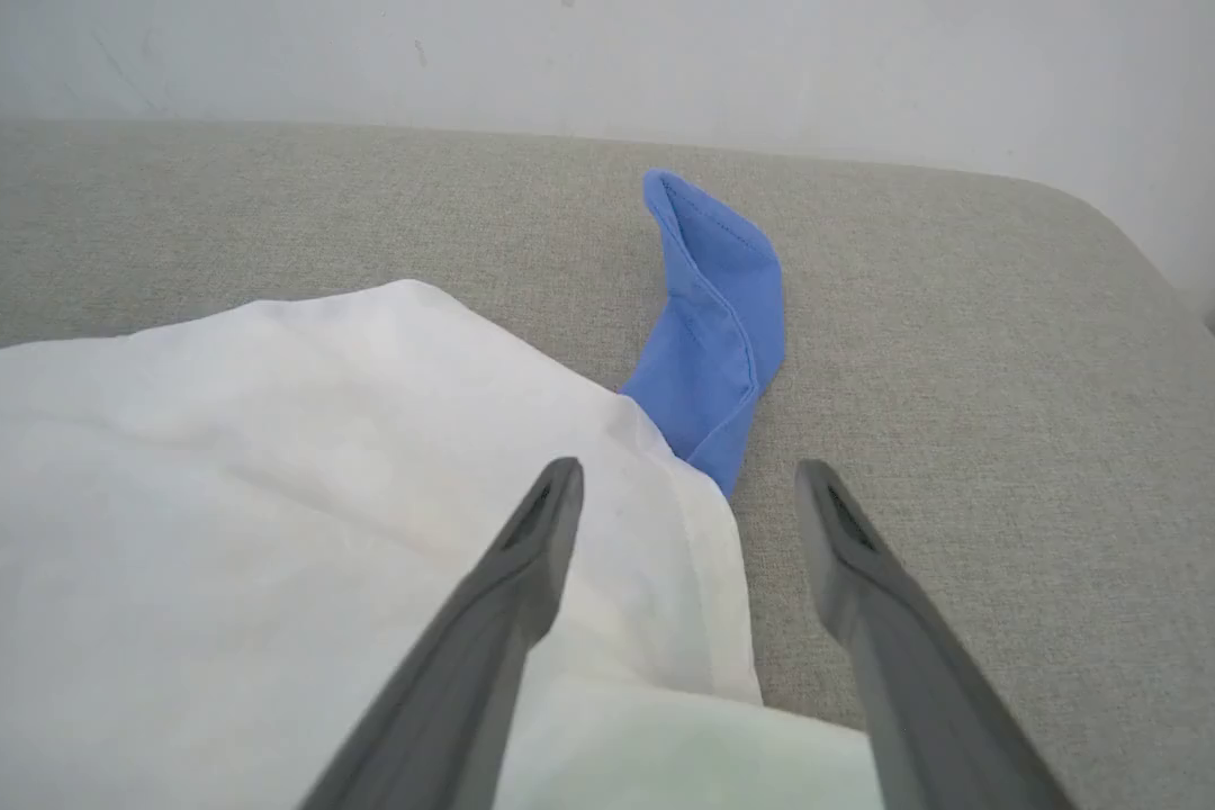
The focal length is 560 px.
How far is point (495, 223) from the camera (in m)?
0.295
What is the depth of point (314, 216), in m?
0.284
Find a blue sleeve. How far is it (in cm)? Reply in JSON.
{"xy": [711, 327], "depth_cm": 23.7}
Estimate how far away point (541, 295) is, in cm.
26.1
